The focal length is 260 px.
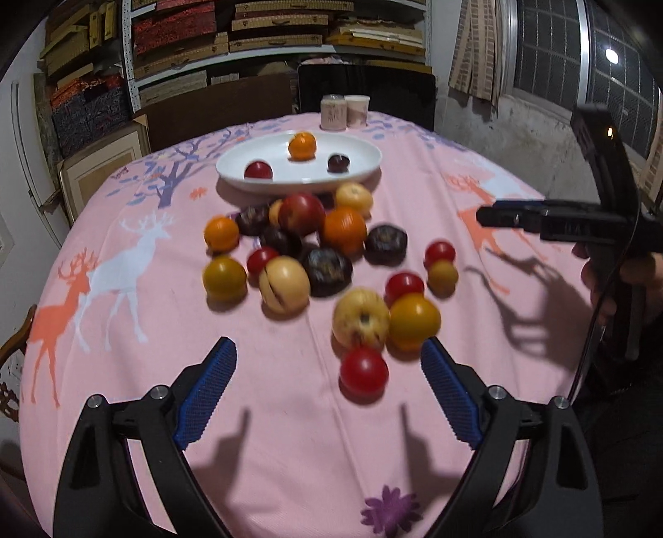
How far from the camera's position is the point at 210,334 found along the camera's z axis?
0.180m

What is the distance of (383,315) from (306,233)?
0.322 ft

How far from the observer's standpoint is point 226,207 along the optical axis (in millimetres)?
308

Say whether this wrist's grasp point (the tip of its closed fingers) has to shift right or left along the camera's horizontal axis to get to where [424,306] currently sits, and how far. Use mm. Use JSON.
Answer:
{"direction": "right", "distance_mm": 63}

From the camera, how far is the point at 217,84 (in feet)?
3.250

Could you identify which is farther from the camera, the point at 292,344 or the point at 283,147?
the point at 283,147

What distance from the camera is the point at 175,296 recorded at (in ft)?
0.672

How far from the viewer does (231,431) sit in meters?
0.127

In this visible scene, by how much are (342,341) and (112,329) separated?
0.693 feet

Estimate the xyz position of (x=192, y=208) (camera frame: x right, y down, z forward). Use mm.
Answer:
(-190, -90, 314)

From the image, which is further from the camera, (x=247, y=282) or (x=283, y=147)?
(x=283, y=147)

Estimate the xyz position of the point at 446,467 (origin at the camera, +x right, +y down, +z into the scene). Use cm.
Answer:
(6.9, 11.4, 10.4)

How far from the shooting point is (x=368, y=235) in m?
0.239

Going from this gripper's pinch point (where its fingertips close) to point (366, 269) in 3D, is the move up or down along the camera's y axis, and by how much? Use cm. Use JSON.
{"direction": "up", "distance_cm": 3.8}

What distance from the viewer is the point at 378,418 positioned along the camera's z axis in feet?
0.445

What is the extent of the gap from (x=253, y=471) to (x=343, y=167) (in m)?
0.367

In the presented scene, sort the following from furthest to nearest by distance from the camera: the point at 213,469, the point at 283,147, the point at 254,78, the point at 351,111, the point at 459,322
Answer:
the point at 254,78 > the point at 351,111 > the point at 283,147 > the point at 459,322 > the point at 213,469

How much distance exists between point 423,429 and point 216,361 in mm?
125

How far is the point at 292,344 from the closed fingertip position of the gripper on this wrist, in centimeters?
5.5

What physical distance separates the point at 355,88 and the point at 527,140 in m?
1.076

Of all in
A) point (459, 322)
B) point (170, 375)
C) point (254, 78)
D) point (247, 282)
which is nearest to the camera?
point (170, 375)

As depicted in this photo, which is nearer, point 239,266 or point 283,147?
point 239,266

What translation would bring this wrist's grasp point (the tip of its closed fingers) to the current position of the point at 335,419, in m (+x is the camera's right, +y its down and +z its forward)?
(0.005, 0.054, 0.005)

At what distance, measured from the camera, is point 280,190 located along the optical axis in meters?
0.286

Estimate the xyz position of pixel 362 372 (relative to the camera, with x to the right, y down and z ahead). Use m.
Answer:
(0.020, 0.058, 0.139)

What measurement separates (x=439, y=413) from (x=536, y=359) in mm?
103

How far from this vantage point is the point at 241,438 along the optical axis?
0.409 ft
